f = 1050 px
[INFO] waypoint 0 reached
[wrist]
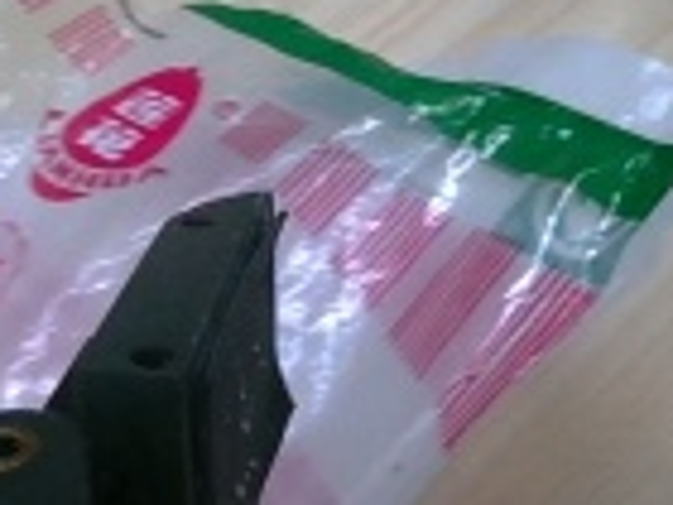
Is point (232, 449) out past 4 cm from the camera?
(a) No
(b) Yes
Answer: (b) Yes
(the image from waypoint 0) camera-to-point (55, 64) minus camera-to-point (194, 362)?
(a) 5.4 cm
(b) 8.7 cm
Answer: (b) 8.7 cm
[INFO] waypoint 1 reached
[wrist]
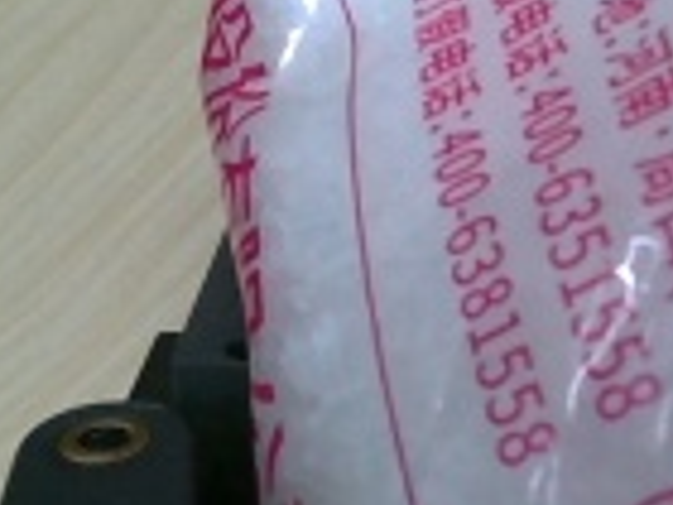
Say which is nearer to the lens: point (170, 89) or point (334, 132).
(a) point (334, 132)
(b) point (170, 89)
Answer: (a) point (334, 132)
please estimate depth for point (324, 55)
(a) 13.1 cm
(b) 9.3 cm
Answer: (b) 9.3 cm
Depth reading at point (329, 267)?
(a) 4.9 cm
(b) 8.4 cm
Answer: (b) 8.4 cm
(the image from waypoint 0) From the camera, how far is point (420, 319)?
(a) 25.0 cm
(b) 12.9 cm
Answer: (b) 12.9 cm
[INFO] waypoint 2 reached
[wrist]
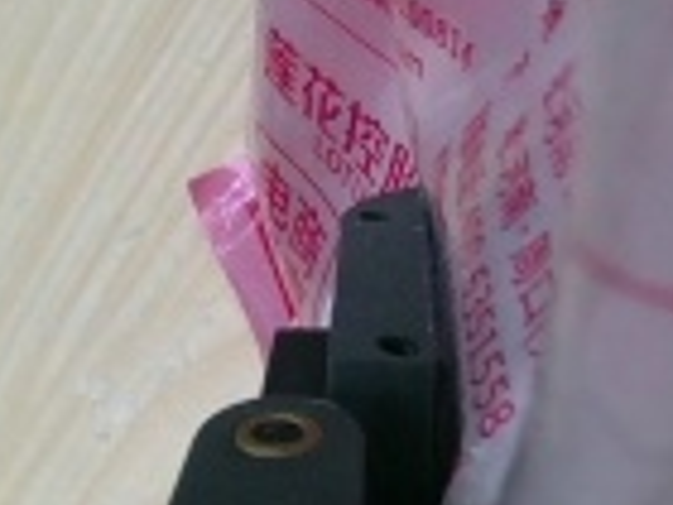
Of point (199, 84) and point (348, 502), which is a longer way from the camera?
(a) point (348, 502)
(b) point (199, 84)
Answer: (b) point (199, 84)
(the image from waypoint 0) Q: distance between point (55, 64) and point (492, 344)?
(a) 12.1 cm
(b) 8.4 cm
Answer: (b) 8.4 cm
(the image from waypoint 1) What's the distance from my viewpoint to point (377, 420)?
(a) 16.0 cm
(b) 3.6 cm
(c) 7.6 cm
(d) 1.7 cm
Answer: (c) 7.6 cm
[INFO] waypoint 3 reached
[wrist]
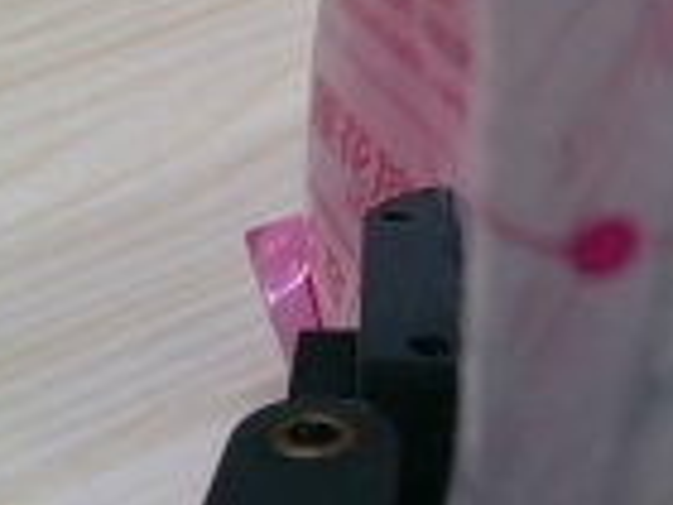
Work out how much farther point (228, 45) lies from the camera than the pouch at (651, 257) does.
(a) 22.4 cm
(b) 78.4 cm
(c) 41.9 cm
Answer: (a) 22.4 cm
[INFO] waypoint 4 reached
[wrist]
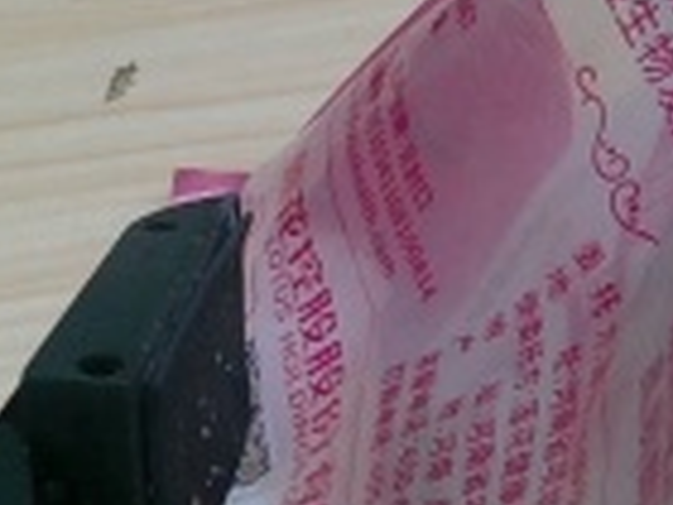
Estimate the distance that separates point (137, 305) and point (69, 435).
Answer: 1.4 cm
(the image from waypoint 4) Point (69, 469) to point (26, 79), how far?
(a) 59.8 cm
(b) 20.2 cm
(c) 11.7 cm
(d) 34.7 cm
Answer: (b) 20.2 cm
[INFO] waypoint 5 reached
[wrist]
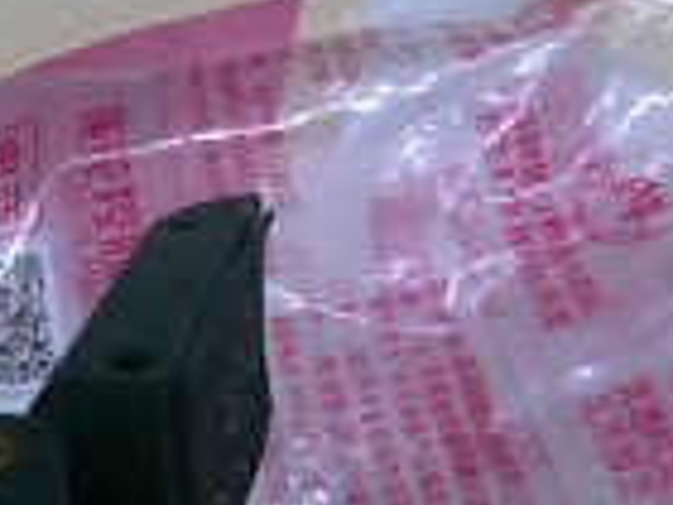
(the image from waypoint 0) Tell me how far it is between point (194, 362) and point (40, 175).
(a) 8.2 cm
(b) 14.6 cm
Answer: (a) 8.2 cm
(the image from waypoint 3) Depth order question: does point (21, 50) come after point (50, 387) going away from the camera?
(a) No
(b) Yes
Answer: (b) Yes
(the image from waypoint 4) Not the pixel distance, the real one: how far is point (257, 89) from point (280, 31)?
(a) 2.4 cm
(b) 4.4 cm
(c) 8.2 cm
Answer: (a) 2.4 cm
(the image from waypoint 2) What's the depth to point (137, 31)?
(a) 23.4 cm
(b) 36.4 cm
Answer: (a) 23.4 cm
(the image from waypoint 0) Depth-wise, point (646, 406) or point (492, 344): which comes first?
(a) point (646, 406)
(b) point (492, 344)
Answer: (b) point (492, 344)
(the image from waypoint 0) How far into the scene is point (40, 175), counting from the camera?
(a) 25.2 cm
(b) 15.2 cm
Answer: (b) 15.2 cm
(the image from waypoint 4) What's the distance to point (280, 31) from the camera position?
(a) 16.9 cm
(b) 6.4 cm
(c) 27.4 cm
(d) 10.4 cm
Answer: (c) 27.4 cm
